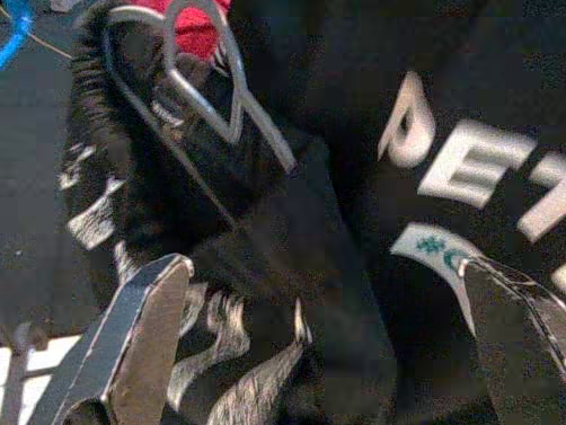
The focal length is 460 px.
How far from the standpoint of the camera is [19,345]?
88.9 centimetres

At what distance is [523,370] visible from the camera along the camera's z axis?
0.268 feet

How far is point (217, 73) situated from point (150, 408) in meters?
0.213

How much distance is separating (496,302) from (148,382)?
0.234 feet

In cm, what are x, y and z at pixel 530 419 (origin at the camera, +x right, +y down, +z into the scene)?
(4.4, 3.7, 7.9)

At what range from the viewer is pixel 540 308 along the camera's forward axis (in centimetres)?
8.3

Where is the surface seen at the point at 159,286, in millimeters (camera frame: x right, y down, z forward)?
(-24, 15, 91)

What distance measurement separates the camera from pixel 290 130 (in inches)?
8.98

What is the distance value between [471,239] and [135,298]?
0.549 feet

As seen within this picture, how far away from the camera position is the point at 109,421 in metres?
0.068

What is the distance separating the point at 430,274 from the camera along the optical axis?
22.8 centimetres

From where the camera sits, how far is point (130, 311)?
83mm

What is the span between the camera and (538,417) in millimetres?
77

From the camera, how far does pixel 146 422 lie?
0.261ft

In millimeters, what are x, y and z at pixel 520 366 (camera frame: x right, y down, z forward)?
(44, 29, 83)

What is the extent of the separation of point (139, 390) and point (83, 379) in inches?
0.43

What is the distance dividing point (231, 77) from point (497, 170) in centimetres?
14.5

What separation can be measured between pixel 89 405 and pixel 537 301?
7.9 cm

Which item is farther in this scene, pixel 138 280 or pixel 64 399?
pixel 138 280
